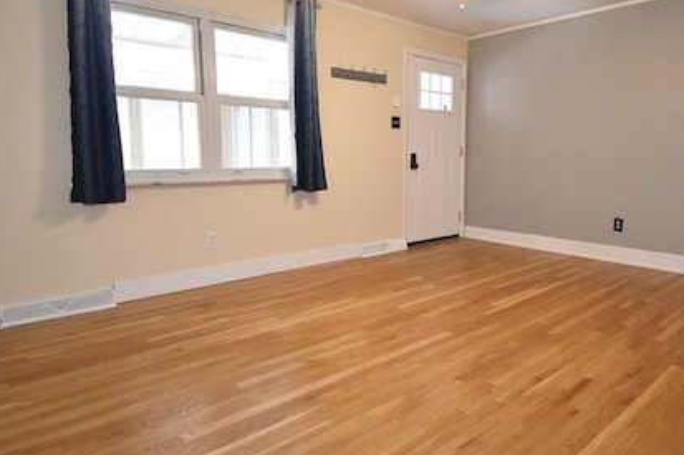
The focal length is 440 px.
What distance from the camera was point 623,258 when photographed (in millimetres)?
4125

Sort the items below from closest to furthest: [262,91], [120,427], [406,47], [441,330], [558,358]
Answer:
[120,427] → [558,358] → [441,330] → [262,91] → [406,47]

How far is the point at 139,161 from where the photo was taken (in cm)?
343

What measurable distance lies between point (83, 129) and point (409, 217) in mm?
3205

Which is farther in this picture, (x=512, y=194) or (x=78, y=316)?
(x=512, y=194)

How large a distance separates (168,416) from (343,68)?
133 inches

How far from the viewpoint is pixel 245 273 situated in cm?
394

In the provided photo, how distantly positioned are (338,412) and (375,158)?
3.16 meters

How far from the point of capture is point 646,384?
1974 mm

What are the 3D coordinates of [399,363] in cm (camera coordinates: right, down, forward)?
(31, 69, 229)

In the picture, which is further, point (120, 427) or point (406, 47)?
point (406, 47)

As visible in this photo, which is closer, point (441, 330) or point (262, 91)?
point (441, 330)

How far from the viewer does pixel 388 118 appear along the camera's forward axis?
4.70m

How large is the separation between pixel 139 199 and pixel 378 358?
2.16 meters

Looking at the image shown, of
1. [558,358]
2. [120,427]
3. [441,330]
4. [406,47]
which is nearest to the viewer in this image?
[120,427]

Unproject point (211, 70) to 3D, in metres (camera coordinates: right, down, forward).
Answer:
(-1.01, -1.25, 3.58)

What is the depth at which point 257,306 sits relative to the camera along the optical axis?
10.6 feet

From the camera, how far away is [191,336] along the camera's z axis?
108 inches

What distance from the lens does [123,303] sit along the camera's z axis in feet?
11.1

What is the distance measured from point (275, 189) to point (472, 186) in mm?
2635

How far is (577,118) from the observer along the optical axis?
4.35 meters

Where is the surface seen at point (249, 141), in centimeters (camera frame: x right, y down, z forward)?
(-78, -75, 391)

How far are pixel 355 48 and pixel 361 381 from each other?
3.34 m
